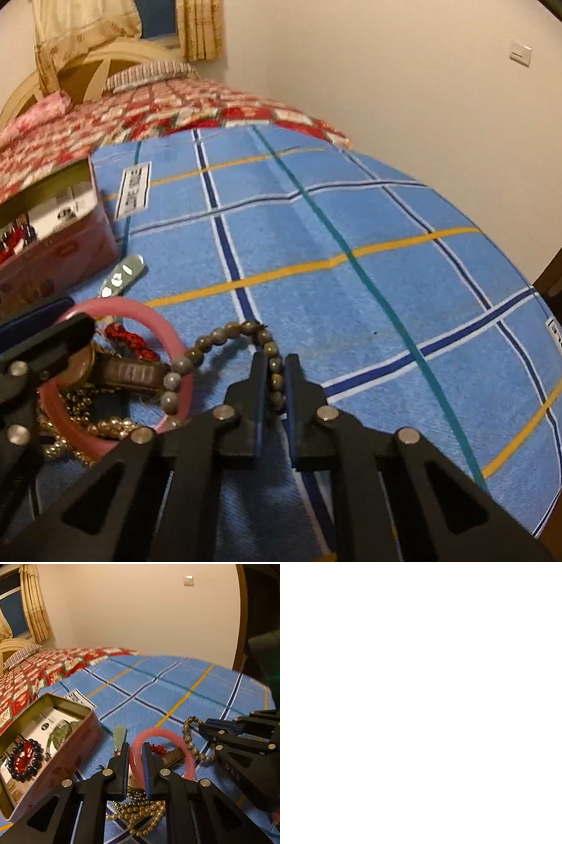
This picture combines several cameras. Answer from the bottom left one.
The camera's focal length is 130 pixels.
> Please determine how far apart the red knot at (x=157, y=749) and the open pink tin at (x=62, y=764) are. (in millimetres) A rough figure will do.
about 114 millimetres
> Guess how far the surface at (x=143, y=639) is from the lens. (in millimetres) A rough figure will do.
about 1314 millimetres
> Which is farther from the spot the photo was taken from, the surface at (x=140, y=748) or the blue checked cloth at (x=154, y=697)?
the blue checked cloth at (x=154, y=697)
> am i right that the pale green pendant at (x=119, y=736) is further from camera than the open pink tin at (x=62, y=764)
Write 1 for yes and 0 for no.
1
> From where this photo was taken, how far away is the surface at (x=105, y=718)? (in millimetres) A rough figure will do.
about 212 millimetres
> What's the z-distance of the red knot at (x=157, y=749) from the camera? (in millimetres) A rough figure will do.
about 147 millimetres
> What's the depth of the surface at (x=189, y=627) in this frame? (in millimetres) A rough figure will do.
about 966 millimetres
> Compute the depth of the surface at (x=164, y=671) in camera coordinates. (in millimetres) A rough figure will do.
about 295 millimetres
